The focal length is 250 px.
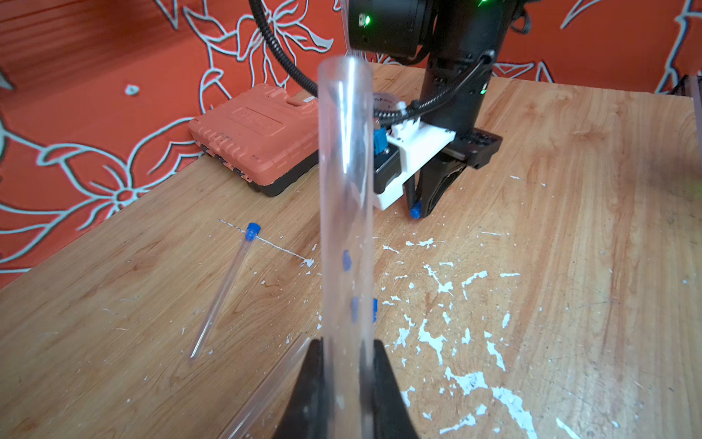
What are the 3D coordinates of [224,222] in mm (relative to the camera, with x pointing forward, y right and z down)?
(376, -188, 3)

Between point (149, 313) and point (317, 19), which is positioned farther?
point (317, 19)

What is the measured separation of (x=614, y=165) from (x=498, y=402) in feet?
1.102

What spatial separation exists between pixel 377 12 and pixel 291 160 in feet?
0.780

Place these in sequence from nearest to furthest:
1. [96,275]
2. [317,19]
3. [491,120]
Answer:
1. [96,275]
2. [491,120]
3. [317,19]

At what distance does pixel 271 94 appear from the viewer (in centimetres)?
50.8

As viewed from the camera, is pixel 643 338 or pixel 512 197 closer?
pixel 643 338

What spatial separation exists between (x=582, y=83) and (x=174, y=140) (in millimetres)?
856

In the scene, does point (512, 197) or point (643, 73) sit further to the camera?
point (643, 73)

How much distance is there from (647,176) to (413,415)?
39.2 cm

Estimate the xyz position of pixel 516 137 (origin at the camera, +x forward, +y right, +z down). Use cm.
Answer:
(39.5, 26.5, -12.4)

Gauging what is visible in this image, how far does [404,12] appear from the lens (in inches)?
6.88

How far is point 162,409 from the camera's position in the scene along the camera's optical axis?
234 millimetres

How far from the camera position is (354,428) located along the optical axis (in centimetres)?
6.5

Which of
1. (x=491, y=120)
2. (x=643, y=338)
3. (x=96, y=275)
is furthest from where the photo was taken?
(x=491, y=120)

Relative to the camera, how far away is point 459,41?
19.0cm

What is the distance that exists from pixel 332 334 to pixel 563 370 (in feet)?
0.784

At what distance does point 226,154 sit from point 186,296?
0.682 ft

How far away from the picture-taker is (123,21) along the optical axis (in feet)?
1.249

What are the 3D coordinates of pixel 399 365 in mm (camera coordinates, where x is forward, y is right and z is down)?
(225, 43, 120)

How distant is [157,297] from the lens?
1.020ft

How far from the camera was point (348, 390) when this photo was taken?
0.067m

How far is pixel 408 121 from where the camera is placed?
8.34 inches
